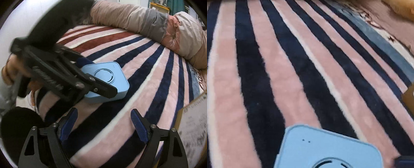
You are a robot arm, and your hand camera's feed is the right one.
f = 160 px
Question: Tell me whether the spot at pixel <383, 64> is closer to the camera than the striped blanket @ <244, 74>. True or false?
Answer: false

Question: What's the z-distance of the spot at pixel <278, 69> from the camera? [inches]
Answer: 7.8 inches

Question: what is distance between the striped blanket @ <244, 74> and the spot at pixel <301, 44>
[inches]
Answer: 4.5 inches

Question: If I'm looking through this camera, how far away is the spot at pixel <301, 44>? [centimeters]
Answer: 26.1 centimeters

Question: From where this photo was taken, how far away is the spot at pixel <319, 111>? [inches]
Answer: 6.6 inches

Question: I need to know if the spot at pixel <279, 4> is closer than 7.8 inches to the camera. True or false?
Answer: false

